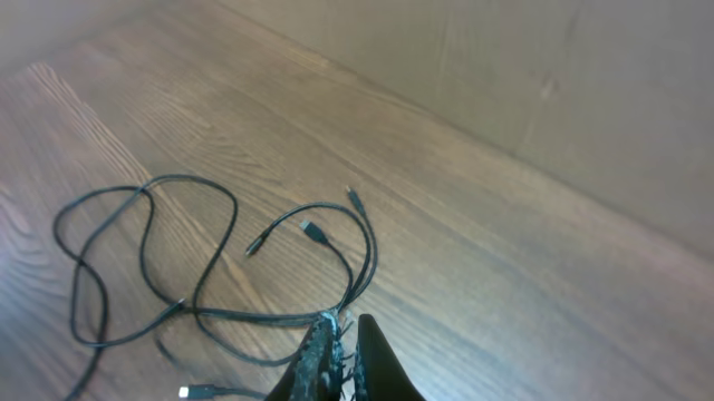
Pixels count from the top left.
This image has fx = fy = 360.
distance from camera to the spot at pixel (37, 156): 22.8 inches
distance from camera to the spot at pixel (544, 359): 14.1 inches
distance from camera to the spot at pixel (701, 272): 15.8 inches
